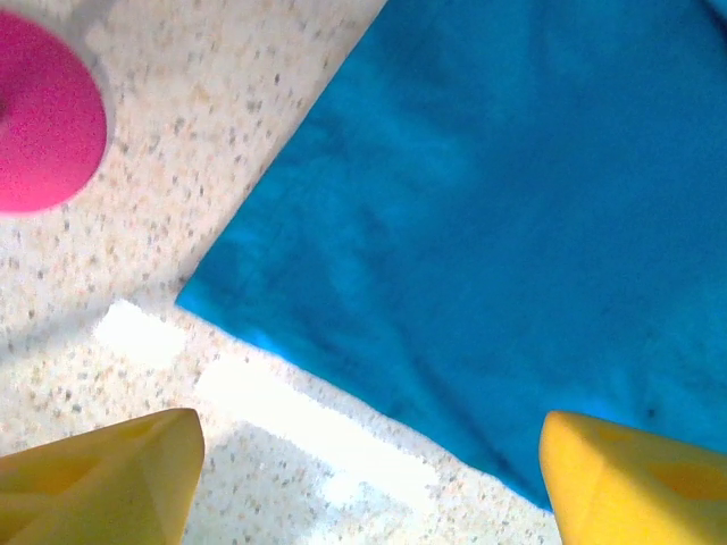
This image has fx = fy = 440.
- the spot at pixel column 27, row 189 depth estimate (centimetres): 17.3
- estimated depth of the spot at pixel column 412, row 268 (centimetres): 20.7
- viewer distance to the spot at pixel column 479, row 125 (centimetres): 19.8
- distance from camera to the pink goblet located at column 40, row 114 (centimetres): 16.8
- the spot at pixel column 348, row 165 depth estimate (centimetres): 19.3
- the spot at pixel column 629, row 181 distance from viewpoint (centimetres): 21.8
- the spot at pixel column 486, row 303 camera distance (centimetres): 21.8
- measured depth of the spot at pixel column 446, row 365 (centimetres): 22.1
